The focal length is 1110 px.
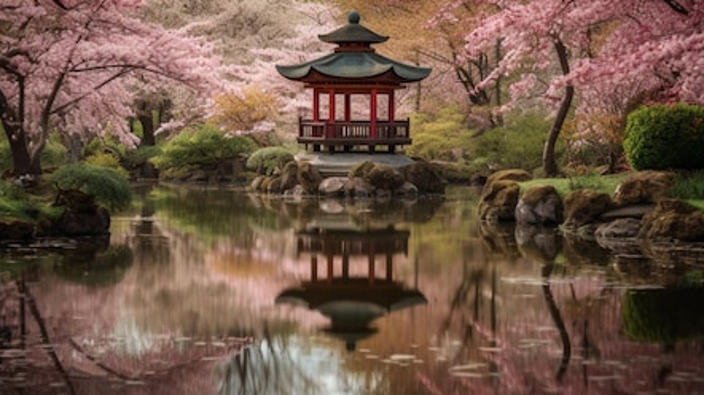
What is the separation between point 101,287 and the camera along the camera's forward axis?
11.2m

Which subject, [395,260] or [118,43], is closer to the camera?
[395,260]

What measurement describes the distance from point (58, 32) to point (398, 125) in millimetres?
16823

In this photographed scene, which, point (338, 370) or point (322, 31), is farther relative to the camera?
point (322, 31)

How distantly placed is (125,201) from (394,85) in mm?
18326

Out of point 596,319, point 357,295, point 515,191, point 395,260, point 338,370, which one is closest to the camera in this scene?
point 338,370

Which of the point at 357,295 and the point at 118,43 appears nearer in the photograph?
the point at 357,295

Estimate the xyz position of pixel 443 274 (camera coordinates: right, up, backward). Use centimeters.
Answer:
(106, -90, -1284)

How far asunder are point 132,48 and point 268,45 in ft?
83.6

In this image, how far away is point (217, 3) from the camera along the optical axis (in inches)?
1818

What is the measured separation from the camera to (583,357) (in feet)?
25.0

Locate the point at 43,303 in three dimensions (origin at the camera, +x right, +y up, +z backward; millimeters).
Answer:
(-2787, -958, -9948)

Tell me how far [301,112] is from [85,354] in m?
35.2

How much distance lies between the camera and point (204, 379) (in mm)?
6922

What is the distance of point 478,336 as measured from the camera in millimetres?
8552

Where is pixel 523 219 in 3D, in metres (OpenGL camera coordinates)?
(3.25, -0.41, -21.08)

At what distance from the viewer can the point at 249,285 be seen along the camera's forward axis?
11.8m

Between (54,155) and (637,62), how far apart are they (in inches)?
910

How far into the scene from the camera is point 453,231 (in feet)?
63.1

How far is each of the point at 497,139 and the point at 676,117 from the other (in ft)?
63.7

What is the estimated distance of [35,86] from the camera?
859 inches

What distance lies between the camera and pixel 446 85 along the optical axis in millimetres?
44317

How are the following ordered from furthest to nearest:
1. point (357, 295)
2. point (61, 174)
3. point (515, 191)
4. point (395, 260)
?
1. point (515, 191)
2. point (61, 174)
3. point (395, 260)
4. point (357, 295)
